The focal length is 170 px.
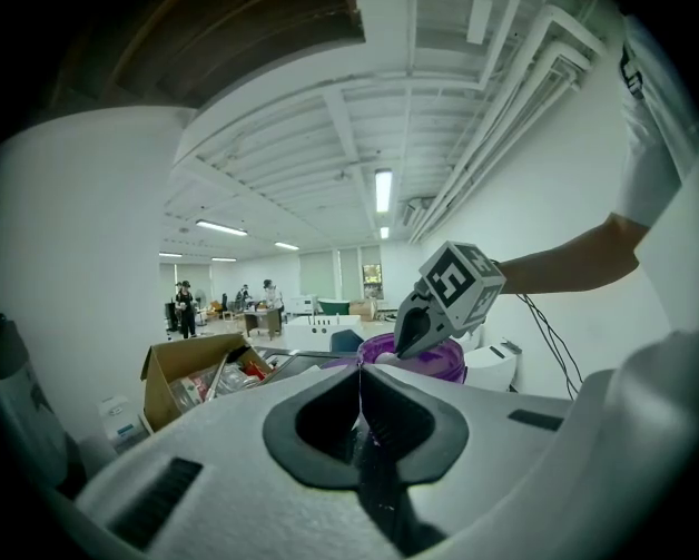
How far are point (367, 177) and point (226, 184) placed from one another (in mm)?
1977

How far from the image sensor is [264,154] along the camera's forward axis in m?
1.562

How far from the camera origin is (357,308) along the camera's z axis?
16.470 feet

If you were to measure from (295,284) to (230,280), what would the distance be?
6.817 feet

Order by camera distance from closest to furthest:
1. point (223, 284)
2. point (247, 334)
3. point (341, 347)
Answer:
1. point (341, 347)
2. point (247, 334)
3. point (223, 284)

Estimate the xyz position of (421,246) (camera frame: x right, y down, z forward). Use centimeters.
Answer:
(205.0, -96.1, 454.9)

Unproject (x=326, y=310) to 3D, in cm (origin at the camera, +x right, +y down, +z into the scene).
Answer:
(-74.4, 98.2, 542.3)

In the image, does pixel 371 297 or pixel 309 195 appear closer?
pixel 309 195

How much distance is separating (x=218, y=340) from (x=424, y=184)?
3.188 m

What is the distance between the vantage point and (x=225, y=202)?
2299 mm

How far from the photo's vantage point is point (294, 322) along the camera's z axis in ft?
10.772

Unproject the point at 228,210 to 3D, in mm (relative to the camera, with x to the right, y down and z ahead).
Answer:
(-2319, -1324, 2728)

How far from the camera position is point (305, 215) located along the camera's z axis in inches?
140.54

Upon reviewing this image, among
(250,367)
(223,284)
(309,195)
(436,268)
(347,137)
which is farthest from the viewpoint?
(223,284)

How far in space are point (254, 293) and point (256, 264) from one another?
87.8 cm

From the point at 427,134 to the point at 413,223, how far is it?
101.55 inches

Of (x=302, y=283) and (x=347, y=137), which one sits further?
(x=302, y=283)

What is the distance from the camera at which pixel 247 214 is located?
119.21 inches

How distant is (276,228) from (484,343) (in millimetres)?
4886

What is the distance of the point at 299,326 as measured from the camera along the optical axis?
10.348 ft

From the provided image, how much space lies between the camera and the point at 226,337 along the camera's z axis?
803 mm

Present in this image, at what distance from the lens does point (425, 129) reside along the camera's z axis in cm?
129.8
